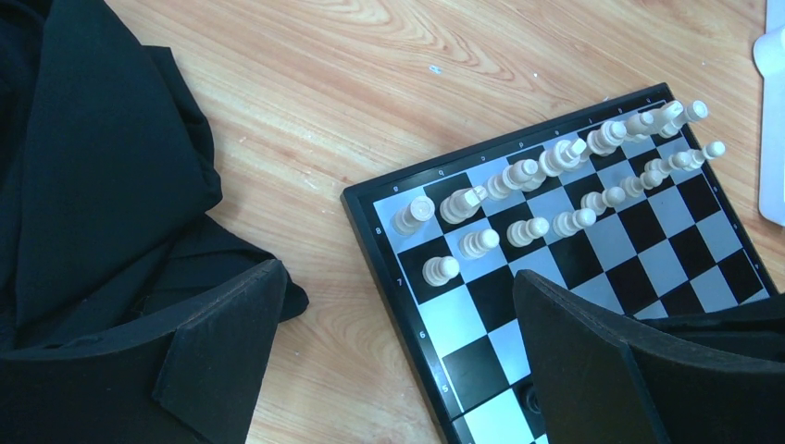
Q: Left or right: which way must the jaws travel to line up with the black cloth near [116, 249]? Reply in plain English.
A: Going by the photo, left.
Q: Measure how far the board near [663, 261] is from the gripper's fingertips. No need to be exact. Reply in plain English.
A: About 22 centimetres.
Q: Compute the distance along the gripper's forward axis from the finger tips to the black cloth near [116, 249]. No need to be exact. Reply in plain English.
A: About 2 centimetres.
